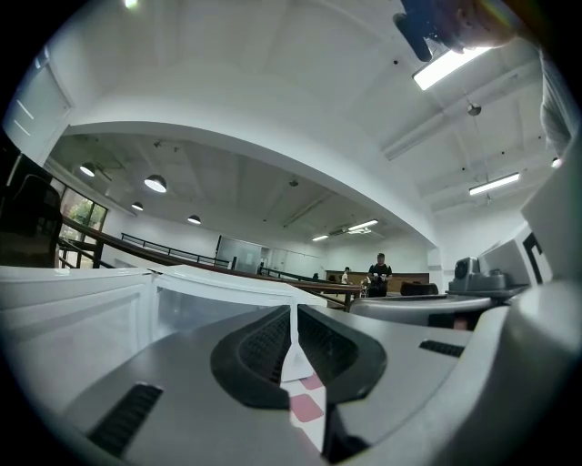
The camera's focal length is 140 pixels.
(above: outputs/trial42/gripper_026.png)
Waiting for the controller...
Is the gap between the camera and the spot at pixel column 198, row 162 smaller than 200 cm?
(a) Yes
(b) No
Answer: b
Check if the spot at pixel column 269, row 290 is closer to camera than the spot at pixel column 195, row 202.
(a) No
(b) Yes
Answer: b
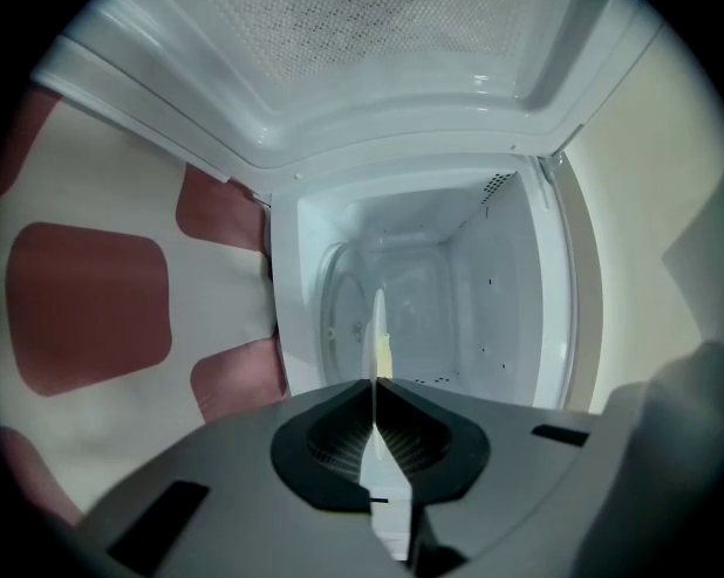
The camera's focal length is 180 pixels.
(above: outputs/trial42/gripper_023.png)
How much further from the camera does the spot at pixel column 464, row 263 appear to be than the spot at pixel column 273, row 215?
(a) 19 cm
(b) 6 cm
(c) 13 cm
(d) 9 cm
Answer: c
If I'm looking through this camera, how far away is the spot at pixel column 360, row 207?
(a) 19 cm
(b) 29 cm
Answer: a
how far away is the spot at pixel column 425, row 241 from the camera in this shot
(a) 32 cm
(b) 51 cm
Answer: a
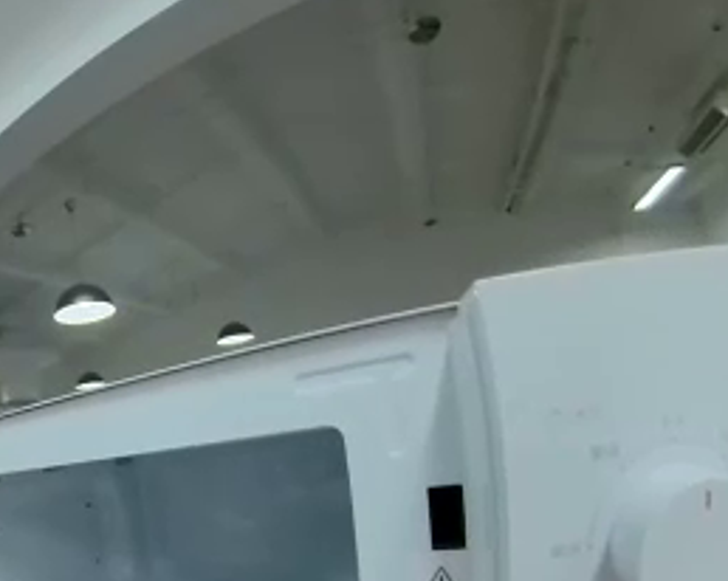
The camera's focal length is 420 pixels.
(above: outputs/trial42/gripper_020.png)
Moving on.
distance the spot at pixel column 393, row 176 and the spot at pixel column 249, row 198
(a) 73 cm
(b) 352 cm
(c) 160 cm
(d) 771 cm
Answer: c
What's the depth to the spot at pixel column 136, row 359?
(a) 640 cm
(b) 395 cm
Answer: a
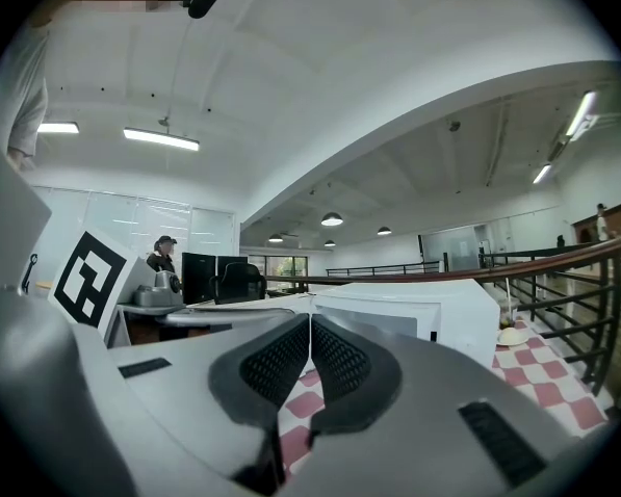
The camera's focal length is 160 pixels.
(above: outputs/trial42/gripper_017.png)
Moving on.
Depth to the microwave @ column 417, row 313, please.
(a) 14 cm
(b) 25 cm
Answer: b
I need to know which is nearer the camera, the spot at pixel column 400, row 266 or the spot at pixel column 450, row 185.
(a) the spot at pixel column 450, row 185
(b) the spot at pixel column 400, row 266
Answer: a
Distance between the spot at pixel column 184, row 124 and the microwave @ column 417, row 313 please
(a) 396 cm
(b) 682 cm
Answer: a
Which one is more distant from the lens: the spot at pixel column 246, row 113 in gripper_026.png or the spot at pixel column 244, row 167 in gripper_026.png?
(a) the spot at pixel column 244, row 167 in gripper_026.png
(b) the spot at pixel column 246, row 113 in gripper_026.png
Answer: a
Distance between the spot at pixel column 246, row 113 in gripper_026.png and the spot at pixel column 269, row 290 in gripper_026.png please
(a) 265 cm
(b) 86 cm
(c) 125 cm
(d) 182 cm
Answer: d
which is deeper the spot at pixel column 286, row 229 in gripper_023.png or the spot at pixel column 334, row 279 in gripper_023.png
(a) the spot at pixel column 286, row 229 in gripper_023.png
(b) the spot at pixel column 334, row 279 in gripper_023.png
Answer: b
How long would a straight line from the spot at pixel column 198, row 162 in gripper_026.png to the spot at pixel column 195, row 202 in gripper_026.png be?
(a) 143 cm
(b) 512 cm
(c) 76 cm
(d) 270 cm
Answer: d
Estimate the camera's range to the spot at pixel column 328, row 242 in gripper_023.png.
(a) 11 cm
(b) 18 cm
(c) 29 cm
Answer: b
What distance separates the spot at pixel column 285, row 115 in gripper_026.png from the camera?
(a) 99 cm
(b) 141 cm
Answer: b
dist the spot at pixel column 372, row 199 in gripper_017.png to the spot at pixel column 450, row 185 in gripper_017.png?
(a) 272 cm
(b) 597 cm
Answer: a
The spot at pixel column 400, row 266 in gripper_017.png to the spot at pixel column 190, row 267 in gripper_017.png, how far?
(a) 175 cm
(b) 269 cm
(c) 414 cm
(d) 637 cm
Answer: d
